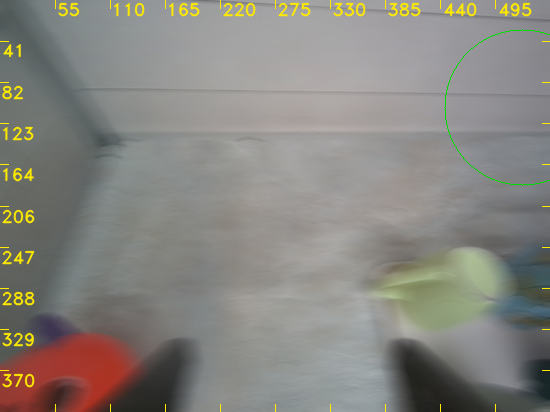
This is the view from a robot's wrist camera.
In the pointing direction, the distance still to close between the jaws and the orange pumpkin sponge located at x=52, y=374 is five centimetres.
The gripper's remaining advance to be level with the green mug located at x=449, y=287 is twelve centimetres.
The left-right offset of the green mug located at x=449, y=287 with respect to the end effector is seventeen centimetres right.
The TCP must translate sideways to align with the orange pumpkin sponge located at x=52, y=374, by nineteen centimetres left.
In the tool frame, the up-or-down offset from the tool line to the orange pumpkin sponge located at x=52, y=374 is ten centimetres down.
